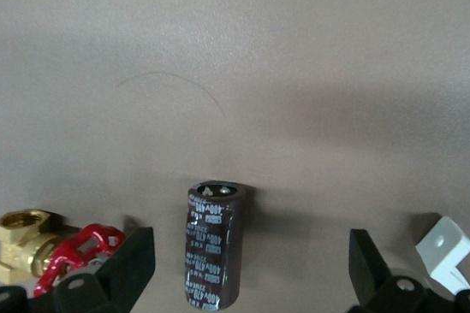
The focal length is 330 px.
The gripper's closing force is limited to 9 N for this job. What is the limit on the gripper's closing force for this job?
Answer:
The closing force is limited to 9 N.
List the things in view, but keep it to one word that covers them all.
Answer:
Hardware
Give me the range from the camera to the electrolytic capacitor @ [211, 245]. (Unit: millimetres)
Answer:
166
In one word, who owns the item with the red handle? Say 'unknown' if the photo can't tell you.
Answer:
Unknown
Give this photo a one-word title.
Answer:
Components
